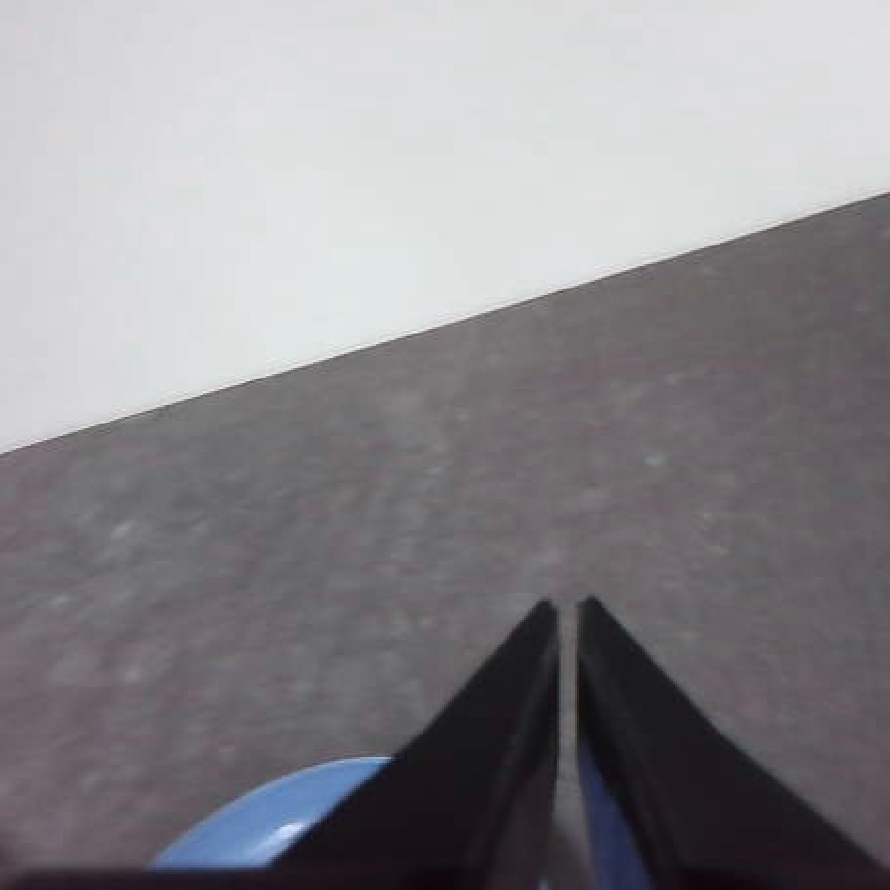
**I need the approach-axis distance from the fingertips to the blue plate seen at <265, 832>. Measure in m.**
0.174 m

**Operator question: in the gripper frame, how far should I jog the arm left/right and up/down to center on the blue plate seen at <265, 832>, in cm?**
12.3 cm to the left, 21.9 cm down

